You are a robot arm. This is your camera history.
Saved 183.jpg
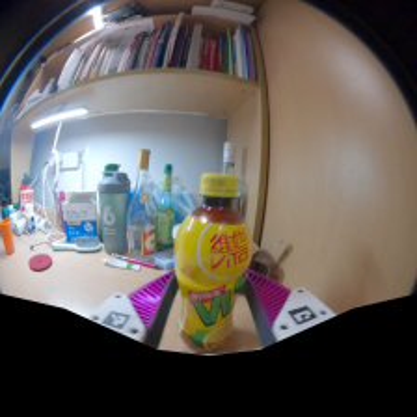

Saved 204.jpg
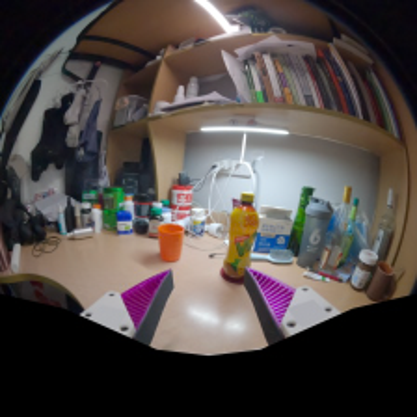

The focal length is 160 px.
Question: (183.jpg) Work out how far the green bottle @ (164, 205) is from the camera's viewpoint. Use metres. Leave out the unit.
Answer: 0.434

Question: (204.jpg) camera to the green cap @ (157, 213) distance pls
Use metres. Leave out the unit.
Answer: 0.560

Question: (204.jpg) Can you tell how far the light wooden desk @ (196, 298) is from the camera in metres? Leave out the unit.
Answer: 0.304

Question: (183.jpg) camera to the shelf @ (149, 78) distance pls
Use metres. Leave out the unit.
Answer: 0.277

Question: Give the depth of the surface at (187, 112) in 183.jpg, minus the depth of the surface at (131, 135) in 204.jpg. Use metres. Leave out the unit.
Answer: -0.317

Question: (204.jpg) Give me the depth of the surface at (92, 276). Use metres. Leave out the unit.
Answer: 0.292

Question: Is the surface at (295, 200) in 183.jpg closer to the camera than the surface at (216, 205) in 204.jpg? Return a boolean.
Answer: True

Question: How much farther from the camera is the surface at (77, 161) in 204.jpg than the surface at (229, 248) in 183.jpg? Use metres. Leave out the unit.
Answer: 0.478

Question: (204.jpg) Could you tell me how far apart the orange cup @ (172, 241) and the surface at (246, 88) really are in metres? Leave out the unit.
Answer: 0.523

